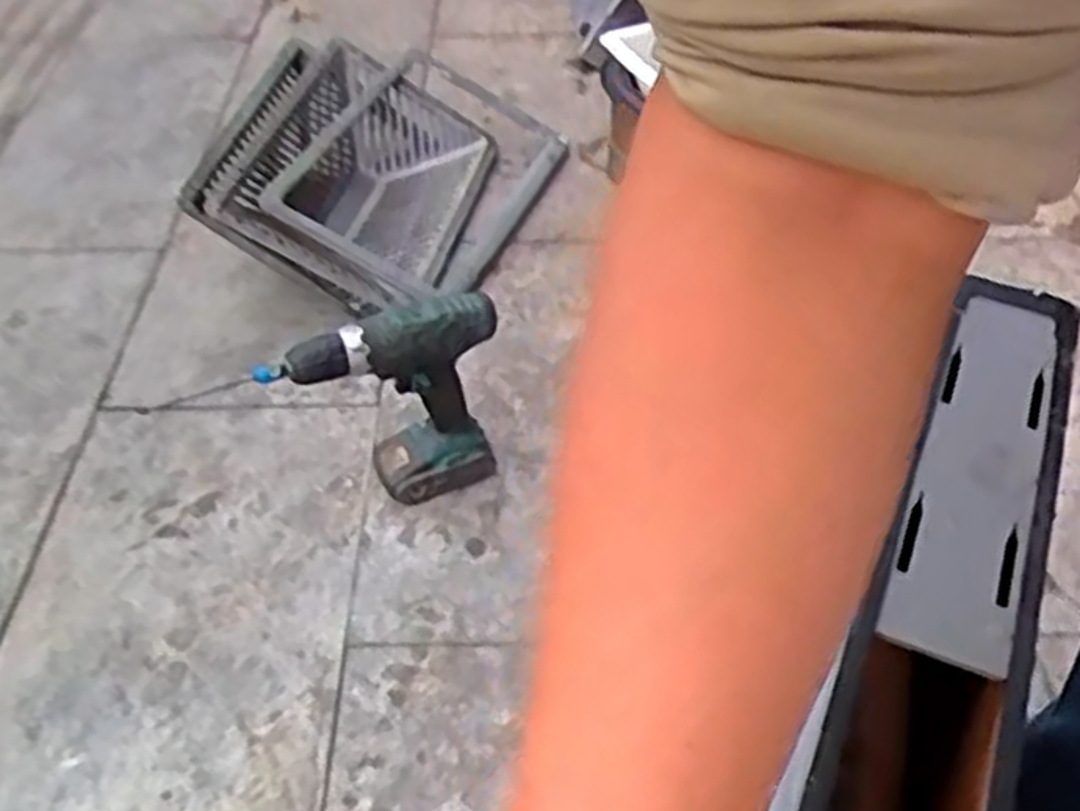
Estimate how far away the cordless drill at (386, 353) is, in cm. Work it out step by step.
Edge pixels: (252, 372), (495, 470)
Real span ≈ 25.2 cm
Span in pixels = √((495 - 252)² + (470 - 372)²) = 262 px
Focal length ≈ 1060 px
Depth = focal length × real span / span in pixels = 1060 × 25.2 / 262 = 102.0 cm
